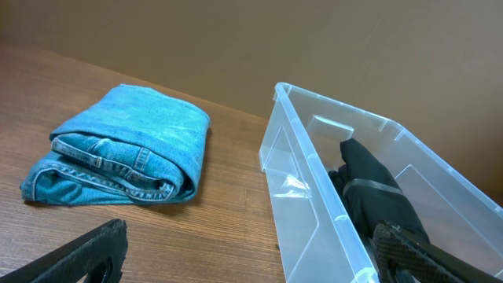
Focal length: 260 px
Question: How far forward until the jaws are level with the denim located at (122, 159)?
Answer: I'd say 17.3 cm.

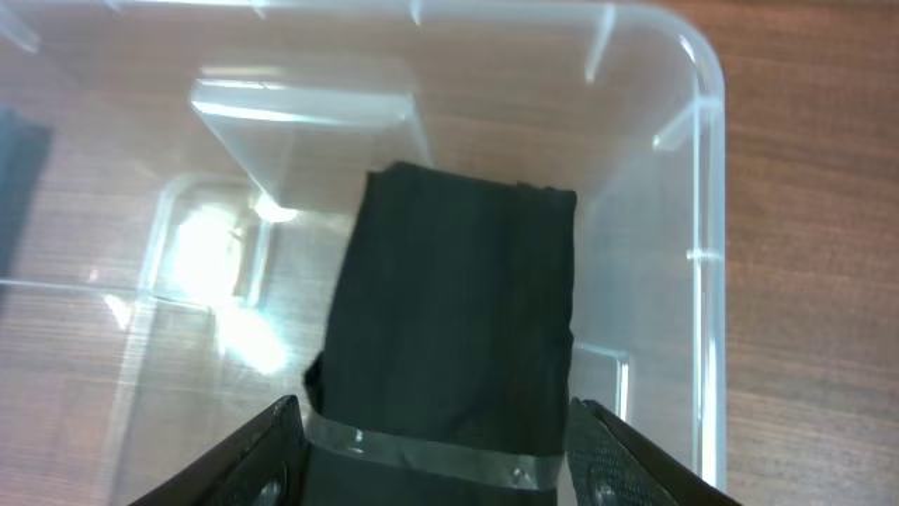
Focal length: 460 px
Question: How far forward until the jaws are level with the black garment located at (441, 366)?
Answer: I'd say 7.5 cm.

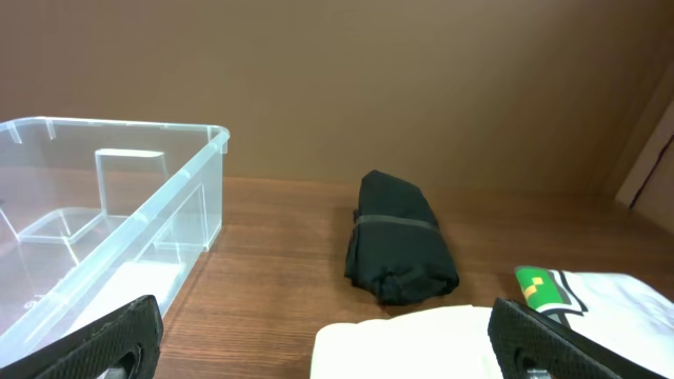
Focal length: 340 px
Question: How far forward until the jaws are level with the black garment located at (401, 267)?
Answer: I'd say 20.9 cm.

